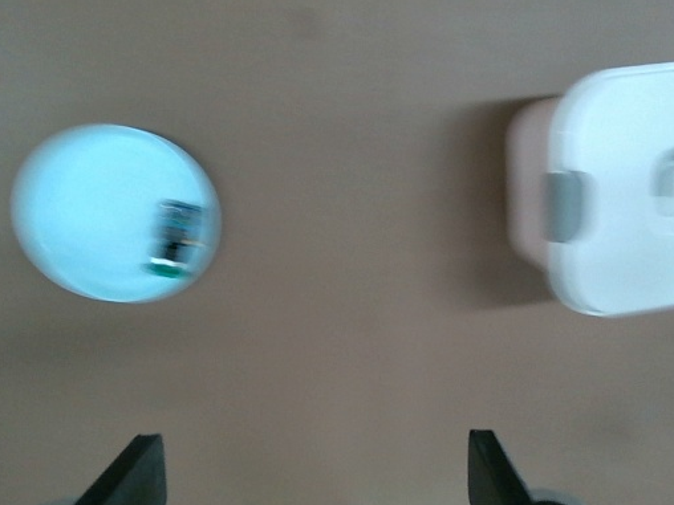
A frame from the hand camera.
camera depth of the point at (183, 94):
530 mm
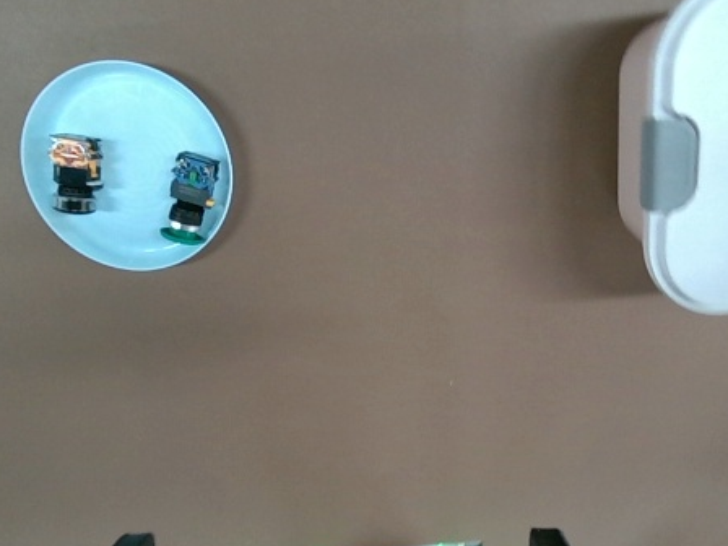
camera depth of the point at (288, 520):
696 mm
